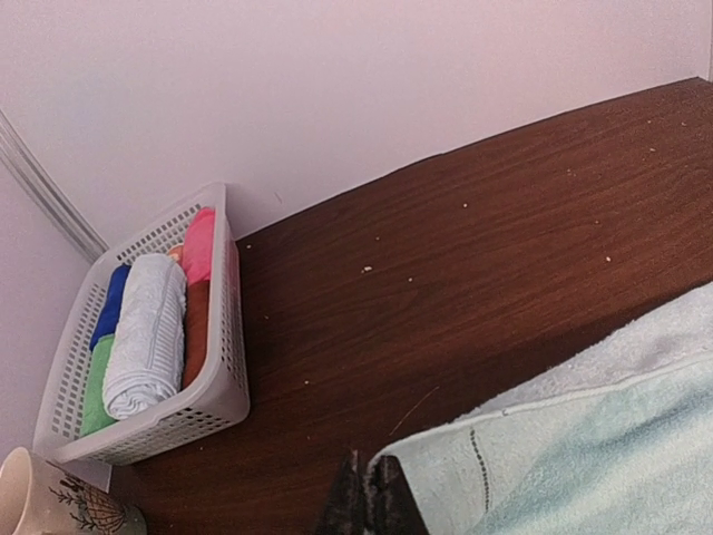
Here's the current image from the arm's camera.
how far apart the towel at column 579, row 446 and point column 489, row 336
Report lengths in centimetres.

12.1 centimeters

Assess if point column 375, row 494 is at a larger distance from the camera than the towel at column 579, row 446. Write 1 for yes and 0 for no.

0

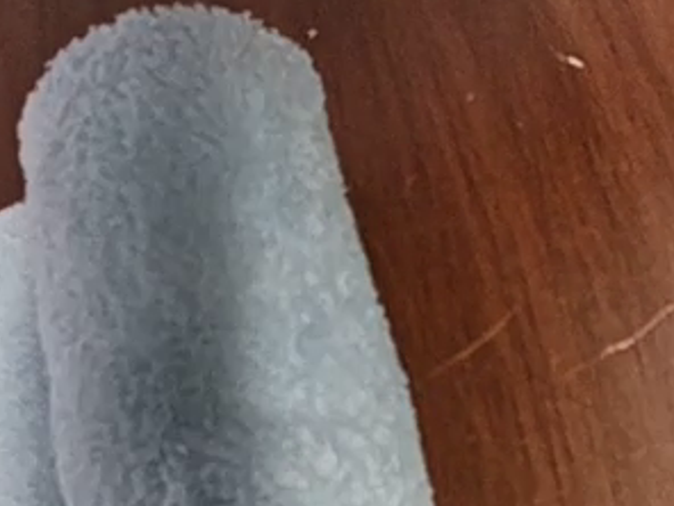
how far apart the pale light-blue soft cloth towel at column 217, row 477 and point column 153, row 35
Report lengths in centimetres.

6.5 centimeters

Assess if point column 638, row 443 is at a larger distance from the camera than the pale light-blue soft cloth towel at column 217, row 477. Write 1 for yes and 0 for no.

1

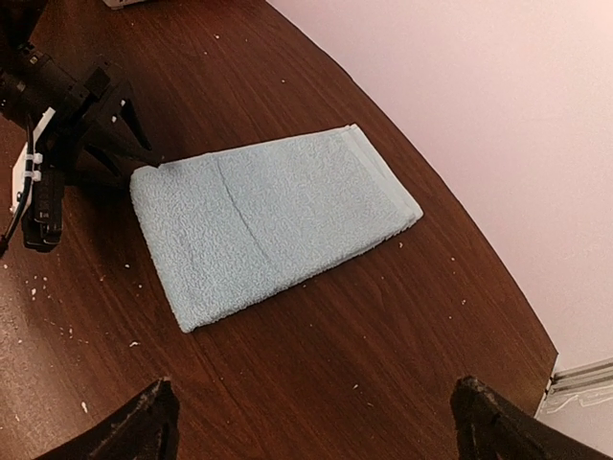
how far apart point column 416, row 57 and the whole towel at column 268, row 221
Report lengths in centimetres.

32.7 centimeters

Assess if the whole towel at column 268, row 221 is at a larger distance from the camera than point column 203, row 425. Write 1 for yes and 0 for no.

1

